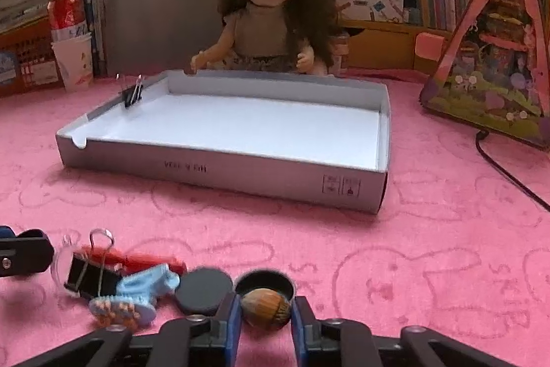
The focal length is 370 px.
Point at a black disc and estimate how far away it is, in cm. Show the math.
Position in the image: (203, 290)
Endpoints: (176, 290), (231, 292)
Apparent span = √((231 − 176)² + (292 − 290)²) = 55 px
Real span ≈ 3.1 cm
Depth = focal length × real span ÷ apparent span = 370 × 3.1 ÷ 55 = 20.9 cm
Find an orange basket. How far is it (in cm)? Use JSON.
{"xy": [6, 65], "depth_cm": 60.7}
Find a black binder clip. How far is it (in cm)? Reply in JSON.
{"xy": [90, 274], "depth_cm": 19.5}
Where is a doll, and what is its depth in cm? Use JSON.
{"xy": [269, 11], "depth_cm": 48.4}
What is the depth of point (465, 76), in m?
0.387
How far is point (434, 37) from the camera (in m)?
0.421
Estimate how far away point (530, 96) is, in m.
0.347
